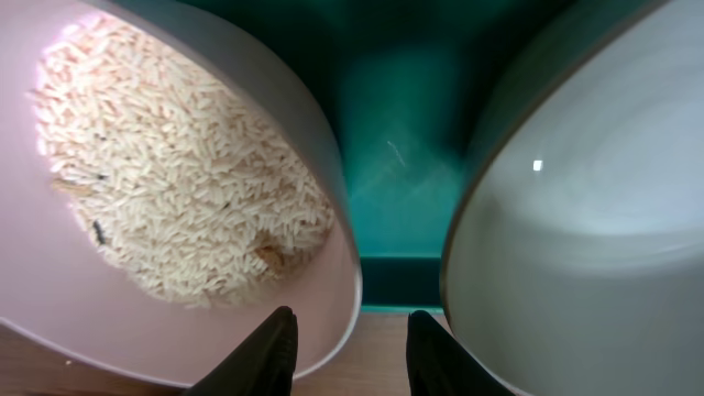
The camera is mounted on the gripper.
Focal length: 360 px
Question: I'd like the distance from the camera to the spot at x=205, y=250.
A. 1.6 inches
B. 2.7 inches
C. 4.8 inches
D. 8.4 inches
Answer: C. 4.8 inches

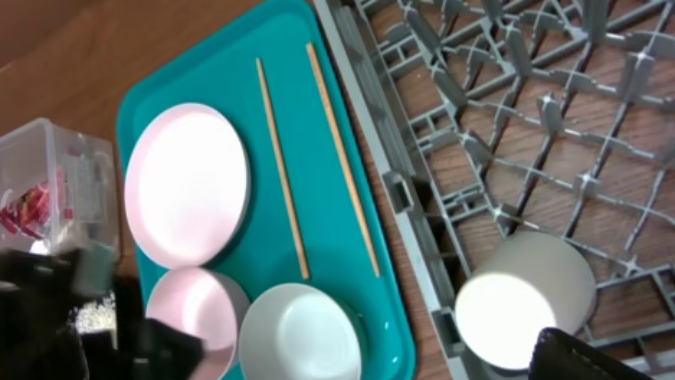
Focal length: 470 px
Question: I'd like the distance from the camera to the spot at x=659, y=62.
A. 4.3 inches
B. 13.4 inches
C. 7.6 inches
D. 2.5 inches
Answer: B. 13.4 inches

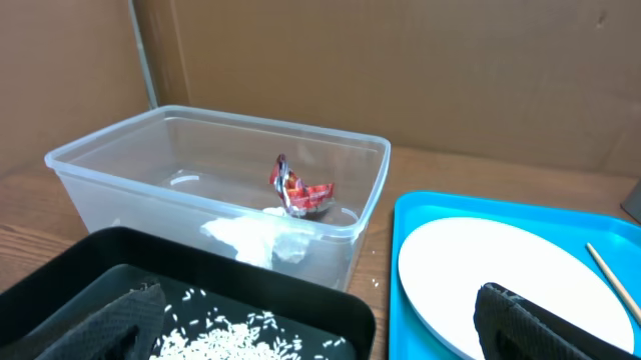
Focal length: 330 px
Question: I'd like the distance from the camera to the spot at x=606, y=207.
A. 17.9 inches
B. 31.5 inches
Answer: A. 17.9 inches

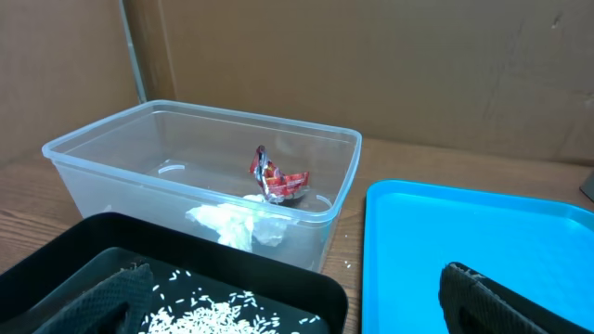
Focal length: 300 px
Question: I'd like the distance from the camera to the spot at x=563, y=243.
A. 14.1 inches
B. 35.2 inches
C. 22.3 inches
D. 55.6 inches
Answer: A. 14.1 inches

